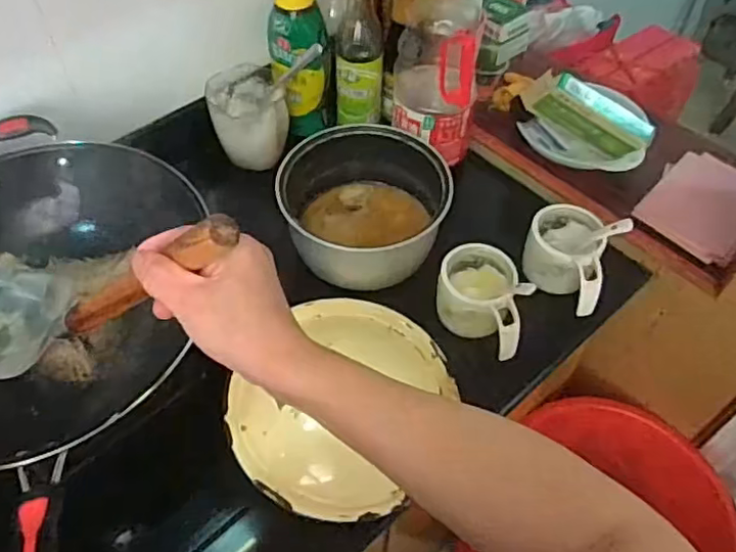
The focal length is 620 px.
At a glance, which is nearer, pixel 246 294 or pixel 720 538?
pixel 246 294

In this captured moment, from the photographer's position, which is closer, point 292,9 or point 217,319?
point 217,319

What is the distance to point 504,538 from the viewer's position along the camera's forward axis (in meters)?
0.36

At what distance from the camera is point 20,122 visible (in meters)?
0.65

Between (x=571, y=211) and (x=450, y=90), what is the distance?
208 millimetres

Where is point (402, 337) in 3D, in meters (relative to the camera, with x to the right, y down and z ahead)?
(0.037, 0.068, 0.728)

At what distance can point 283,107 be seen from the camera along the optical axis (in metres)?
0.83

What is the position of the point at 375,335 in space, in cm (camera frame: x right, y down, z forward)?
(0.6, 6.6, 73.1)

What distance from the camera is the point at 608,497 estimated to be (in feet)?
1.19

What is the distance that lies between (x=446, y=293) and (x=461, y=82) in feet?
0.87

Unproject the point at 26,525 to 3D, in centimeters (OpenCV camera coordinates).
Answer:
(-23.7, 17.1, 42.9)

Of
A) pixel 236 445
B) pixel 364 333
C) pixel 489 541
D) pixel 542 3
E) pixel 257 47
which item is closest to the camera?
pixel 489 541

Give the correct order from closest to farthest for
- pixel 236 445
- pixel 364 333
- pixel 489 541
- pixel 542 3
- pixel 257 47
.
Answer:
pixel 489 541 < pixel 236 445 < pixel 364 333 < pixel 257 47 < pixel 542 3

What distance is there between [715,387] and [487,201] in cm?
37.9

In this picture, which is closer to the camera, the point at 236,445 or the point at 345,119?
the point at 236,445

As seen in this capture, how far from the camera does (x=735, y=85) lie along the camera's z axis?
1760 millimetres

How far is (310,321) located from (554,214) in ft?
1.05

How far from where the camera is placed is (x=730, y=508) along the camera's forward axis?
0.85 m

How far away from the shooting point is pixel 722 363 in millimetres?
807

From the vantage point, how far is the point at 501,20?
974 millimetres

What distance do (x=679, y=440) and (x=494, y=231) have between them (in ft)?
1.21

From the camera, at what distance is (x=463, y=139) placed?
823 millimetres

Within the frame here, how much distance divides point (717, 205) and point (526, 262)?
0.697 feet
